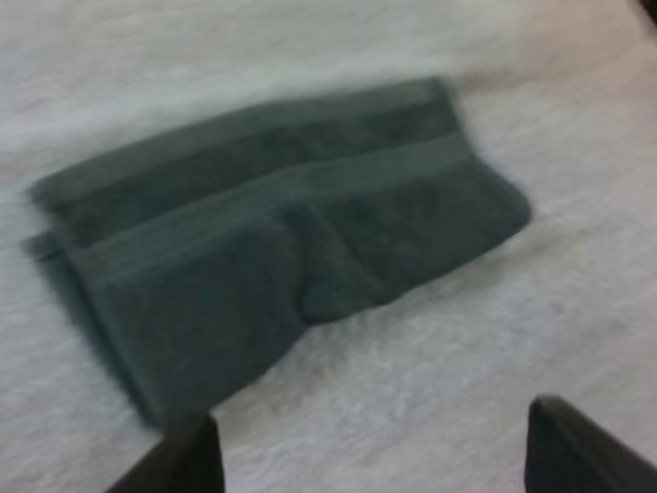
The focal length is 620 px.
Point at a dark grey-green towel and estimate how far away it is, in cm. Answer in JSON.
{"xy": [201, 241], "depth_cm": 33.6}
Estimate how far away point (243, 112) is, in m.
0.394
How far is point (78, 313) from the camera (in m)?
0.304
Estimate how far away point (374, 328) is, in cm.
37.1
